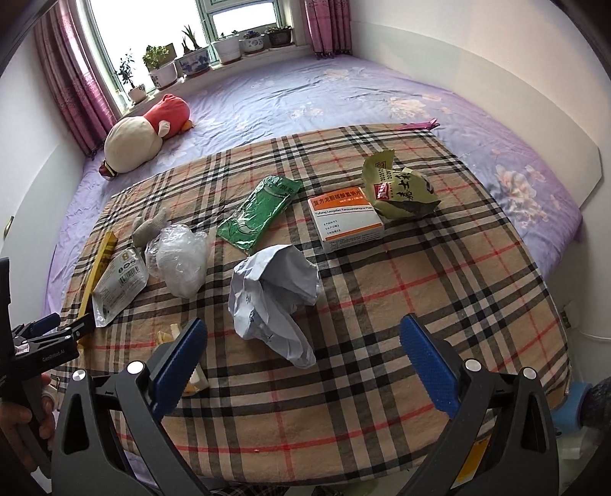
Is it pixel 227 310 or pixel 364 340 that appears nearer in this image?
pixel 364 340

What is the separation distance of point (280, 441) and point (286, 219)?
7.06 inches

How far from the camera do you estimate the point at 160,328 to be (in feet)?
0.536

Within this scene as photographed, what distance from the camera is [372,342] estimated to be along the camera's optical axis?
0.456 feet

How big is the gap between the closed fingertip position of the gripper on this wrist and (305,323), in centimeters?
2.7

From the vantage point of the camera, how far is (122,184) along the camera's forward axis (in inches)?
31.39

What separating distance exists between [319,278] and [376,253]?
1.91 inches

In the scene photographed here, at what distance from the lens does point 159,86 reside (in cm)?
109.8

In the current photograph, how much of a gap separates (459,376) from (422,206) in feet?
0.458

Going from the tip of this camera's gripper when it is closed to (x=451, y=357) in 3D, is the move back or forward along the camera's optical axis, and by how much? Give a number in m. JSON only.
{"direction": "back", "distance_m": 0.059}

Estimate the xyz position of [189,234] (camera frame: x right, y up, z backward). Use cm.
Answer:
(-9.0, 1.3, -16.7)

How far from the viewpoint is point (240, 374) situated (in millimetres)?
137

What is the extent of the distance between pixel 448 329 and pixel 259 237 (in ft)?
0.546

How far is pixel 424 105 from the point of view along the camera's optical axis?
811mm

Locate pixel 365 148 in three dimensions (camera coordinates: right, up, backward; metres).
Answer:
(0.076, 0.130, -0.270)

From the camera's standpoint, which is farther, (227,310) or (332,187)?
(332,187)

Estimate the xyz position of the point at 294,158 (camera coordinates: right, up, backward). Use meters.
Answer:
(-0.013, 0.114, -0.276)

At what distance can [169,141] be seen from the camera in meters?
0.928

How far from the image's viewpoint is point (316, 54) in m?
1.285

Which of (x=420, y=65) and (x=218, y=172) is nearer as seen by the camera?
(x=218, y=172)

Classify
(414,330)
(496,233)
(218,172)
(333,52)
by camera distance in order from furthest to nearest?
(333,52) > (218,172) > (496,233) > (414,330)

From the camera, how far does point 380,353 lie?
13.4 cm

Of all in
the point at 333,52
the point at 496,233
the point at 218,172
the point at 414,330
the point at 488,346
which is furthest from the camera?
the point at 333,52

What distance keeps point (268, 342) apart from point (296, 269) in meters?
0.044

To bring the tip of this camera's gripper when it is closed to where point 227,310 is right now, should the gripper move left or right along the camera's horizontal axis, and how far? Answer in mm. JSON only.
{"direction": "left", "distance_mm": 60}

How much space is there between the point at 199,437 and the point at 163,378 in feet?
0.316

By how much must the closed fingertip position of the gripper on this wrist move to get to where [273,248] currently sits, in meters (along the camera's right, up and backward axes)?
(-0.018, 0.038, 0.002)
